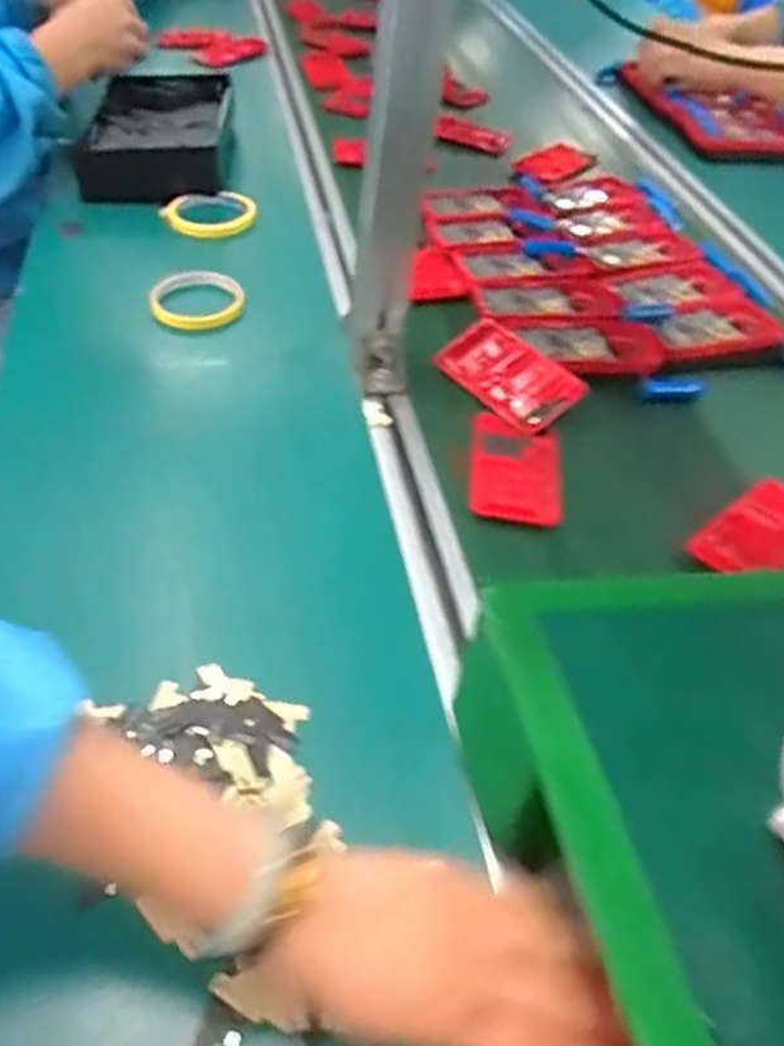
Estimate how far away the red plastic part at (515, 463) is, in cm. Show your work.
Opposite edges: (488, 412), (489, 520)
True size ≈ 8.1 cm
Apparent size = sqrt((489 - 488)^2 + (520 - 412)^2) = 108 px
Focal length ≈ 840 px
Distance from the camera = focal length * true size / apparent size = 840 * 8.1 / 108 = 63.0 cm
